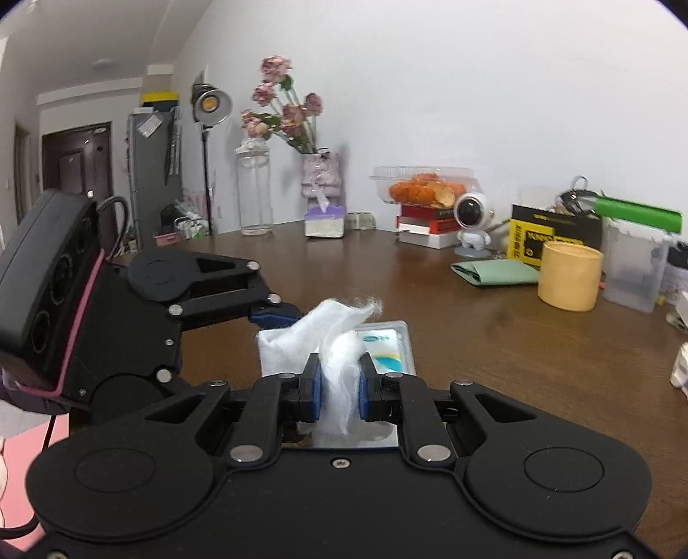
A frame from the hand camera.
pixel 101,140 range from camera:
2.86 m
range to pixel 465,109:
0.64 m
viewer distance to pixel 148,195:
2.45 m
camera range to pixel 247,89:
1.40 m
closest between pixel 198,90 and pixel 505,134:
Pixel 505,134
